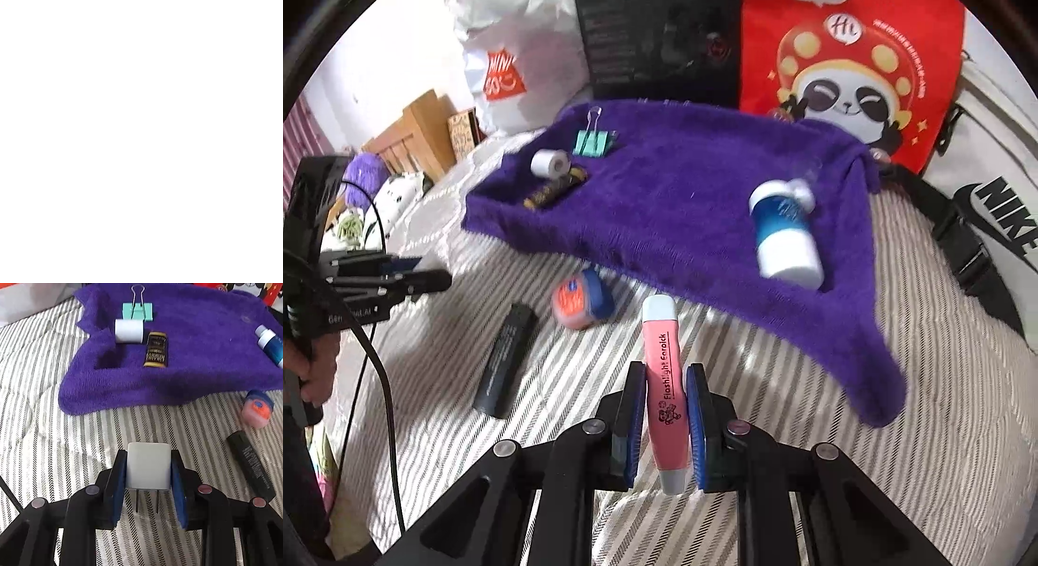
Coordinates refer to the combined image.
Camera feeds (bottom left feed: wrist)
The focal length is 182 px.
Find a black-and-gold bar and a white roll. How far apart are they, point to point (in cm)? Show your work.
Black-and-gold bar: pixel (157, 348), depth ≈ 19.1 cm
White roll: pixel (129, 331), depth ≈ 18.7 cm
Gap in the image plane ≈ 3.7 cm
Depth gap = 19.1 - 18.7 = 0.4 cm
Total distance = √(gap in the image plane² + depth gap²) = √(3.7² + 0.4²) = 3.7 cm
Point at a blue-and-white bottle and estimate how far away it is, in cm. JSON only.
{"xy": [278, 348], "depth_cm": 21.0}
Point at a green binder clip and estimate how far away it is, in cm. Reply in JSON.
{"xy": [137, 310], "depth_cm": 22.3}
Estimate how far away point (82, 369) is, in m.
0.141
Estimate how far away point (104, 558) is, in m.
0.101
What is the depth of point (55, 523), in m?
0.061
